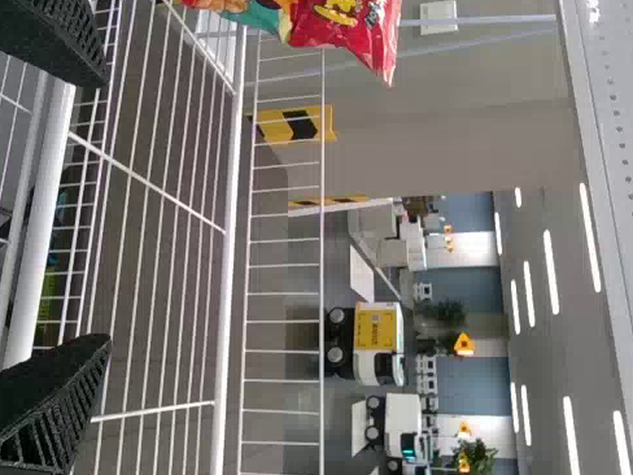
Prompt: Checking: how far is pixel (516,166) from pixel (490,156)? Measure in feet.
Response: 0.5

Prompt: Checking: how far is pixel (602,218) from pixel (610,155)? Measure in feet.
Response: 0.2

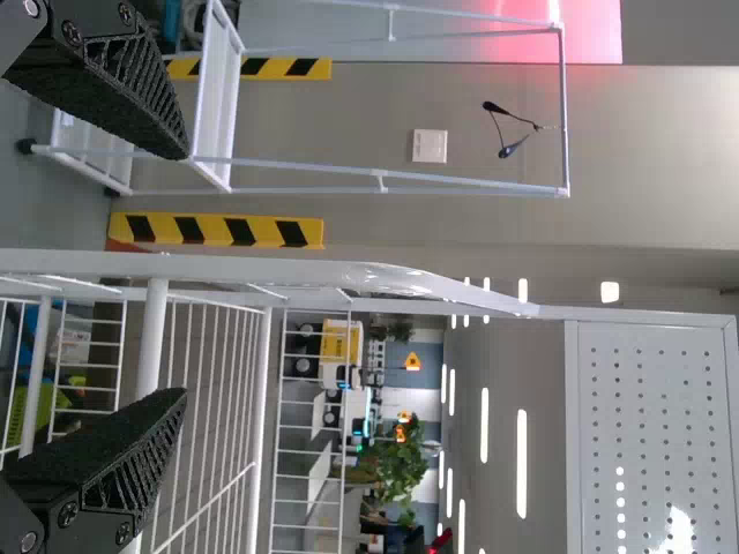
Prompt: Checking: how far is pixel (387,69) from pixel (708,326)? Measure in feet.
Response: 4.8

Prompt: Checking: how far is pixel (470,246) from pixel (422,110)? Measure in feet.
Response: 1.7

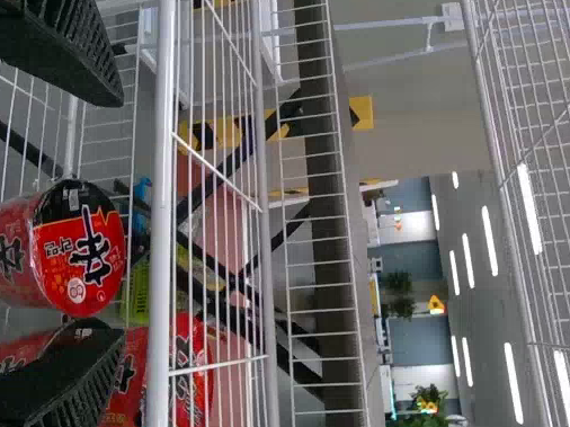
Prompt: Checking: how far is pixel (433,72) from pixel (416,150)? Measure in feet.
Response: 1.4

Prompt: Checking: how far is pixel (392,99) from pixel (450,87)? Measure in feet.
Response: 0.7

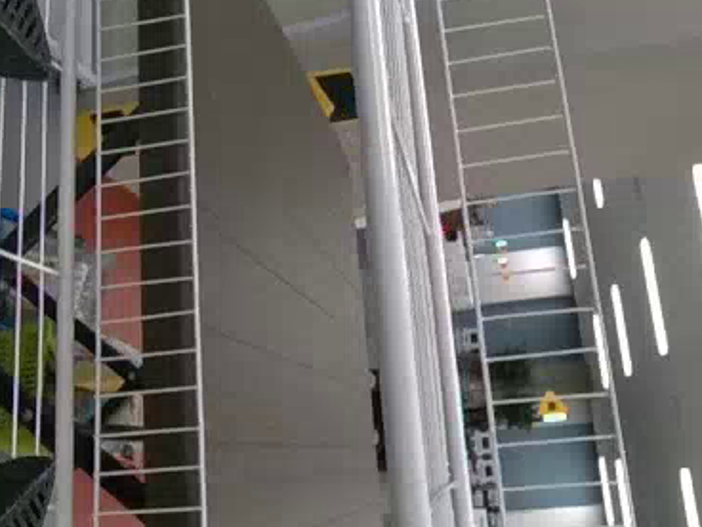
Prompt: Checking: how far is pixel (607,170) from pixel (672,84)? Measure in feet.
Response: 1.6

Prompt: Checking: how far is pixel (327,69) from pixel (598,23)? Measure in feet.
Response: 2.0

